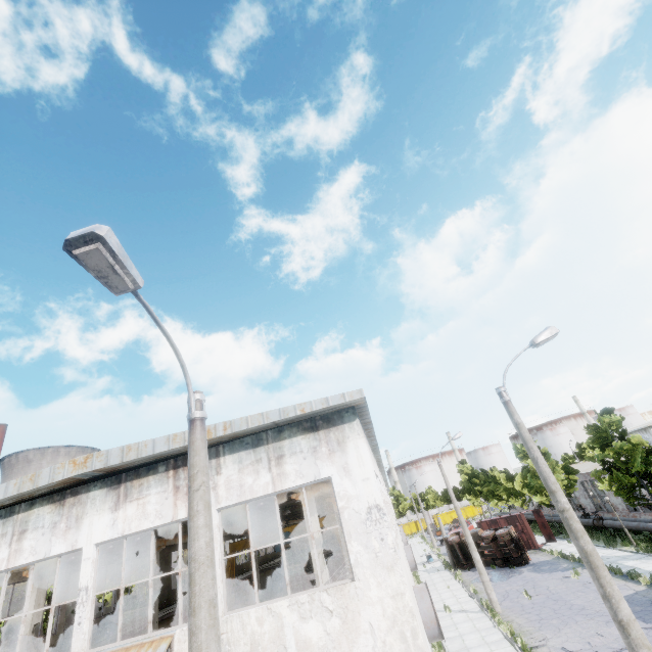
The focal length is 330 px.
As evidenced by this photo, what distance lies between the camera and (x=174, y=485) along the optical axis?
1070 cm

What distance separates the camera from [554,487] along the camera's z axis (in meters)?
8.23

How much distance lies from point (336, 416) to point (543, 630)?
16.8 metres

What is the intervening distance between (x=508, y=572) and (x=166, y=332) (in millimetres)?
35024

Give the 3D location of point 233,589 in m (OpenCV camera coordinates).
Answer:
(-7.53, 21.57, 26.46)

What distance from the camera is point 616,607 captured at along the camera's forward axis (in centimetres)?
700

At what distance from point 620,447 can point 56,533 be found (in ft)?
104

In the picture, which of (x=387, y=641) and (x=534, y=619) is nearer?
(x=387, y=641)

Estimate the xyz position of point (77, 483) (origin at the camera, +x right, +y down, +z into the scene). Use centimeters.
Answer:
(-882, 566, 1154)

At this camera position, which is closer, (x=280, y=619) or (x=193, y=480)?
(x=193, y=480)

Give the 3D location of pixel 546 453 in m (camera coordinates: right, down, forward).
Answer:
(23.49, 13.80, 34.83)

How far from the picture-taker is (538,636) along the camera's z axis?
50.9 ft

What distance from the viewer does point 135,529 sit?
404 inches

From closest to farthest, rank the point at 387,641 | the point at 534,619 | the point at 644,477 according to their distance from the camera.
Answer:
the point at 387,641
the point at 534,619
the point at 644,477

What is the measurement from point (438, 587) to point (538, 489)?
47.4 feet

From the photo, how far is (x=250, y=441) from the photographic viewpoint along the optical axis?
10.9 meters

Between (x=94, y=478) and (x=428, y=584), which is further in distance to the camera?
(x=428, y=584)

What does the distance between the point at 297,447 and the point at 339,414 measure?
1712mm

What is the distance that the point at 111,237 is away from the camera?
3841 mm

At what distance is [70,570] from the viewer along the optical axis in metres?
18.4

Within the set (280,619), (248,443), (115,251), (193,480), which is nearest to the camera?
(115,251)

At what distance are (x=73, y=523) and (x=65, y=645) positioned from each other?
13.2m

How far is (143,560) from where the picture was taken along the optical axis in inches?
1321
